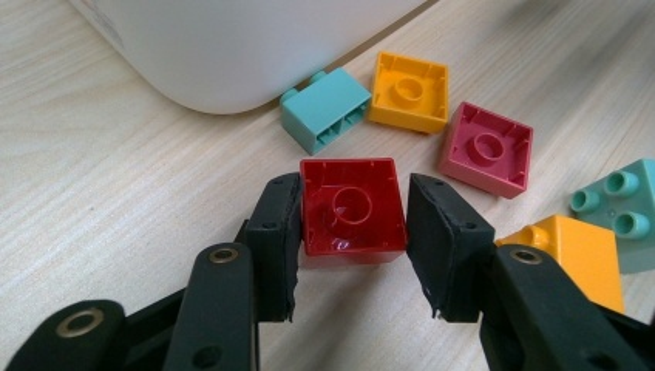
**Question:** What's the range from the camera to the red brick seen at (352, 206)?
**Answer:** That's 98 millimetres.

**Question:** So is point (573, 142) further from the camera than 71 millimetres, would you say? Yes or no?
**Answer:** yes

**Question:** Now find how far the teal studded brick seen at (626, 211) is from the red brick seen at (352, 206).
**Answer:** That's roughly 99 millimetres.

**Question:** Work out how far point (337, 155) is from point (407, 175).
**Answer:** About 30 millimetres apart.

**Question:** Where along the depth axis is the teal studded brick seen at (626, 211), counting from the camera?
**Answer:** About 117 millimetres.

**Question:** At what distance from the camera does point (337, 155) appear?
**Answer:** Around 138 millimetres.

**Question:** Now find how far point (573, 142) is from point (546, 197).
**Answer:** Roughly 37 millimetres in a straight line.

